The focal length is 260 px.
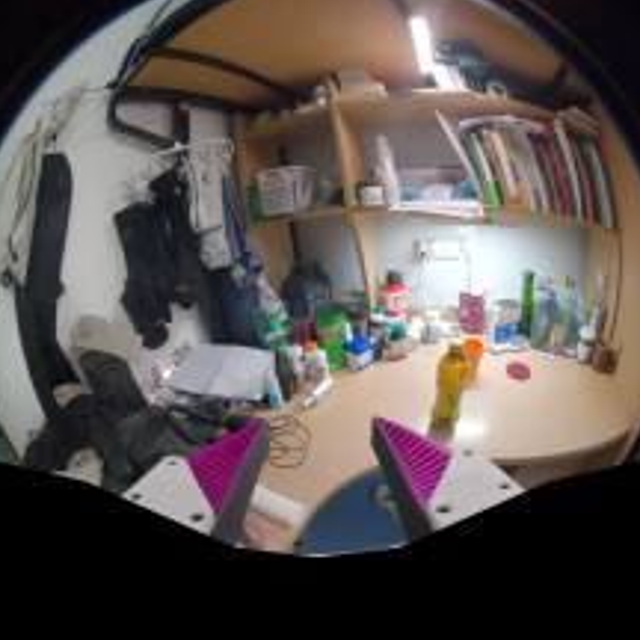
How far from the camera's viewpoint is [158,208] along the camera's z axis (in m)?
0.587

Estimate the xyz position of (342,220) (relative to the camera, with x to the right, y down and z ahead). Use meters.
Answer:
(0.100, -0.447, 1.104)

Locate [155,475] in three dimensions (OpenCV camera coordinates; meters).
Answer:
(-0.065, 0.062, 0.072)

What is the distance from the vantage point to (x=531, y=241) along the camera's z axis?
0.765 meters

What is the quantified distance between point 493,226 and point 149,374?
52.95 inches

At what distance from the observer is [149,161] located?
51.8cm

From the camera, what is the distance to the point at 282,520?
1.109ft

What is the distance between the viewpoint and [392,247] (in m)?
1.051

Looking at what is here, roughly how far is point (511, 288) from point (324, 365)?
871 millimetres

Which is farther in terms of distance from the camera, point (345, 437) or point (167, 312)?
point (167, 312)

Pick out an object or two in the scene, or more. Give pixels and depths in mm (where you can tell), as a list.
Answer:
- smaller orange-topped container (475,354): 599 mm
- yellow bottle (448,383): 459 mm
- green bottle (525,300): 703 mm
- dark blue round vessel (342,525)
- coiled cable (282,442)
- pale wooden desk (534,416)

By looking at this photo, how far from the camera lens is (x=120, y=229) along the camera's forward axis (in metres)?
0.502

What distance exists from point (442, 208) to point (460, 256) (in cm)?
47.7

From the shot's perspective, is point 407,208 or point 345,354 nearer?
point 407,208

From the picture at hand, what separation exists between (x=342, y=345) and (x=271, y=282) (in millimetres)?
400

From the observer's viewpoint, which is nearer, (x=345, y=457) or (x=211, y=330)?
(x=345, y=457)

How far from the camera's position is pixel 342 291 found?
4.061 ft

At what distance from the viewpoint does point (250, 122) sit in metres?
0.751
